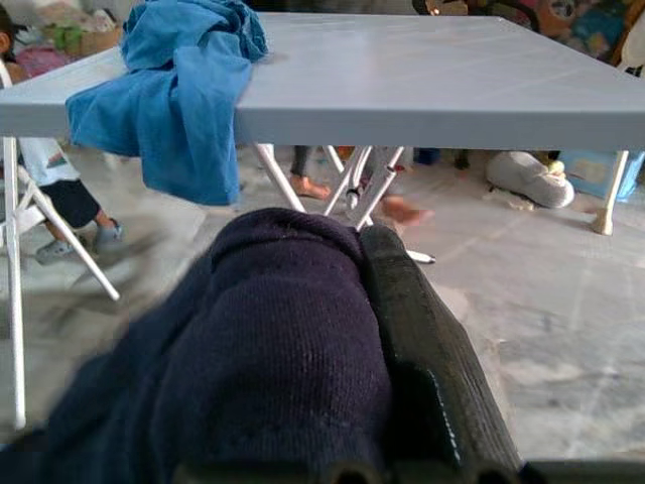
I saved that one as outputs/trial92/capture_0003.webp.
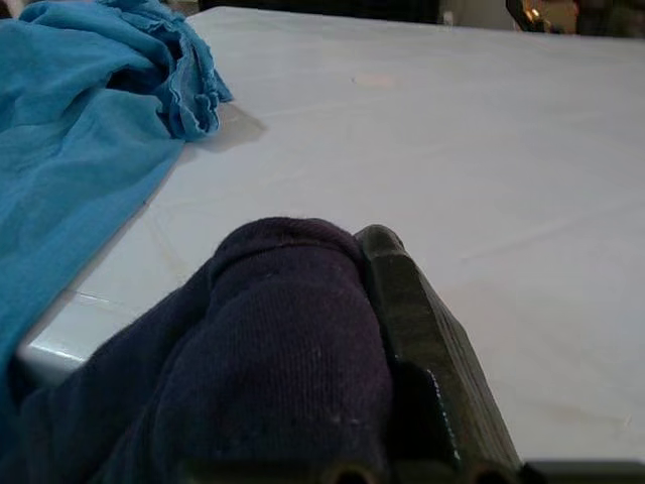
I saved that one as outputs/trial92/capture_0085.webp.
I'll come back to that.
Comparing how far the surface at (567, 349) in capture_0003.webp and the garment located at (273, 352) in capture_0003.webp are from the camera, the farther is the surface at (567, 349) in capture_0003.webp.
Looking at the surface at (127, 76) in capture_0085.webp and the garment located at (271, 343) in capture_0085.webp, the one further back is the surface at (127, 76) in capture_0085.webp.
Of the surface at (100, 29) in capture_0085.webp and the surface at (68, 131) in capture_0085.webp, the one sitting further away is the surface at (100, 29) in capture_0085.webp.
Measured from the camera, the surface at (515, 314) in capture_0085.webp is 7 inches away.
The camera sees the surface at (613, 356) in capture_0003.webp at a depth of 41 inches.
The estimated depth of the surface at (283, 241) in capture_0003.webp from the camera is 3 inches.
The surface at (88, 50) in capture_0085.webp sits 11 inches from the camera.
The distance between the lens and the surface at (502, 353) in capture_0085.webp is 7 inches.
